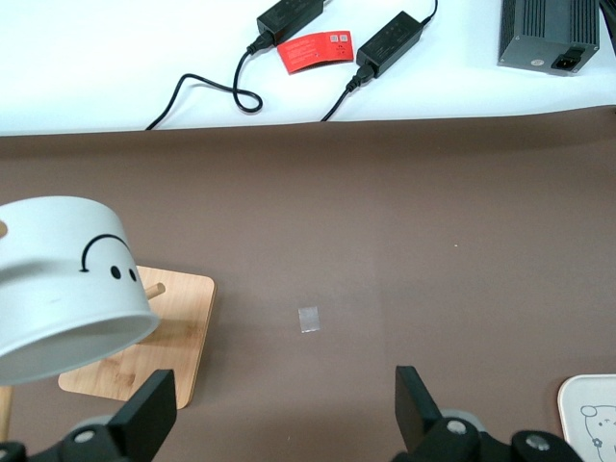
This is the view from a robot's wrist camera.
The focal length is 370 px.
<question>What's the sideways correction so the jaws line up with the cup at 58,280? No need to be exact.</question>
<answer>Left: 128 millimetres.</answer>
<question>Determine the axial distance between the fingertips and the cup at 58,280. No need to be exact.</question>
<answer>41 millimetres.</answer>
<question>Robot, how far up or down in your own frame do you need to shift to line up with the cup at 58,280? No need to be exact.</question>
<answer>Up: 34 millimetres.</answer>
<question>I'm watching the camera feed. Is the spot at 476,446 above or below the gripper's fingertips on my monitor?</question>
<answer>Below.</answer>
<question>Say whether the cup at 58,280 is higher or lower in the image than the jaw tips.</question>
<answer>Higher.</answer>
